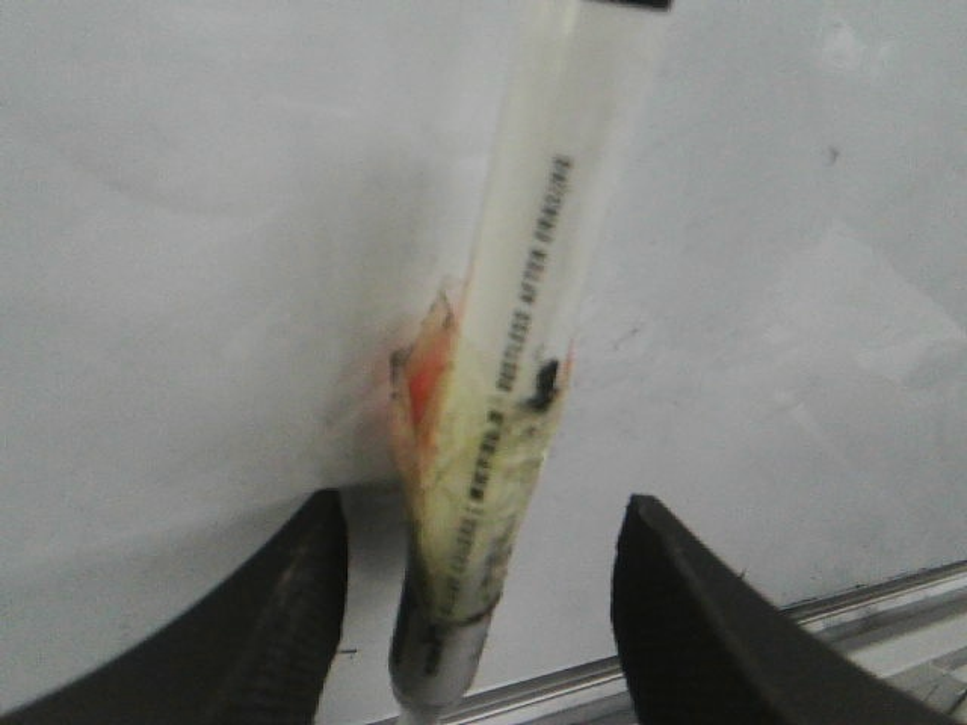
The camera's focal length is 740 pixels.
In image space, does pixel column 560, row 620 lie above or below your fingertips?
below
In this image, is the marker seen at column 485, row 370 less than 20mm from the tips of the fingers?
no
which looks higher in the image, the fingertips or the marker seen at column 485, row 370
the marker seen at column 485, row 370
